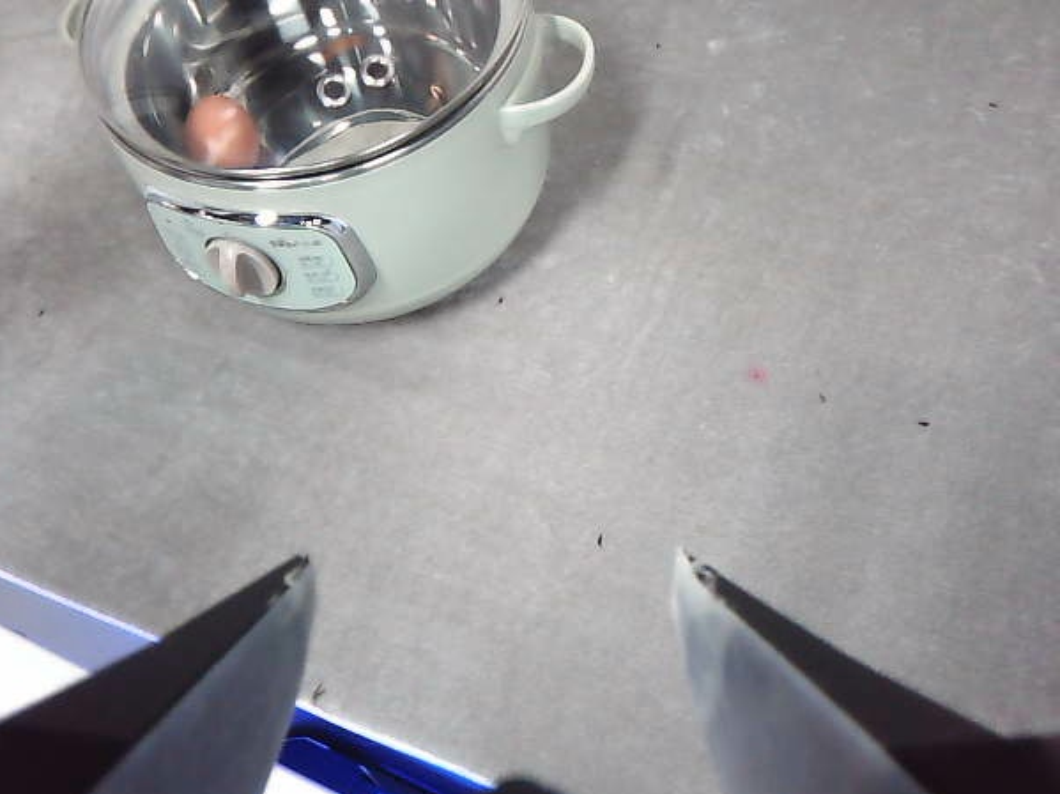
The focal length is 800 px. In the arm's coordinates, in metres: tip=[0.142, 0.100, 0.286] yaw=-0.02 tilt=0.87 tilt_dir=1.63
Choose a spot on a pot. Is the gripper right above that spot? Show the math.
Pot: pixel (391, 213)
Where the gripper would land: (552, 757)
Error right in the image ≈ -0.072 m
Error up in the image ≈ 0.238 m
Image right, in the arm's axes = (cos(yaw), sin(yaw)) = (cos(-0.02), sin(-0.02)) = (1.000, -0.020)
Image up, in the arm's axes = (-sin(yaw), cos(yaw)) = (0.020, 1.000)
Move = error right × image right + error up × image up = -0.072 × (1.000, -0.020) + 0.238 × (0.020, 1.000) = (-0.067, 0.239) m
New position = tip + move = (0.142, 0.100) + (-0.067, 0.239) = (0.075, 0.339) m
Length of the move = √((-0.067)² + 0.239²) = 0.248 m
Lined up (within 0.02 m)? 0.248 ≥ 0.02, so no
